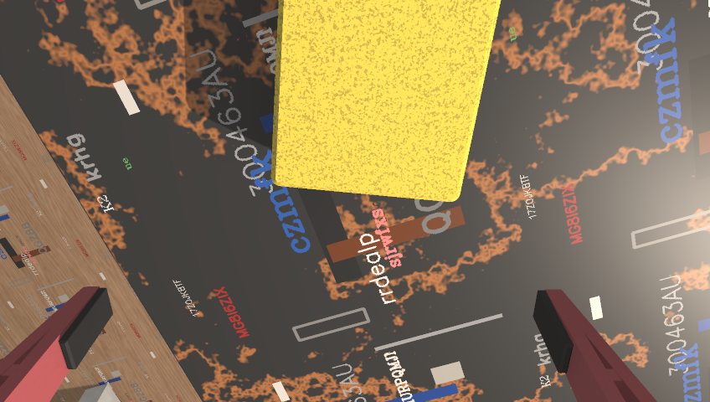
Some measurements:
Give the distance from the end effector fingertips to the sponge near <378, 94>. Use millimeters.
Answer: 89
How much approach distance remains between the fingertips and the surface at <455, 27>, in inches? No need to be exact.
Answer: 3
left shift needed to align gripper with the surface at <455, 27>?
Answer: no
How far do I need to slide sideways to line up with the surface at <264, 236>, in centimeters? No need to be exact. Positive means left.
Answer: 4
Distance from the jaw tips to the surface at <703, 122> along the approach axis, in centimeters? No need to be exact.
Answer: 12
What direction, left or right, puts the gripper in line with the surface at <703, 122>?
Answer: right
